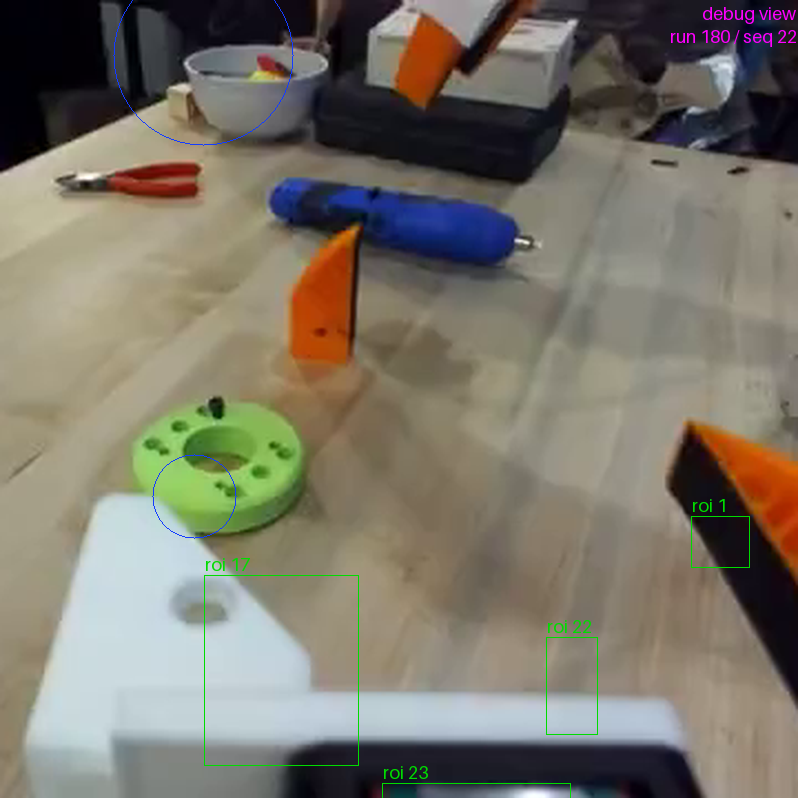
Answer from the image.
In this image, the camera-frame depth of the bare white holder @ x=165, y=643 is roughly 0.127 m.
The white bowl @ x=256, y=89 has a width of 0.123 m.
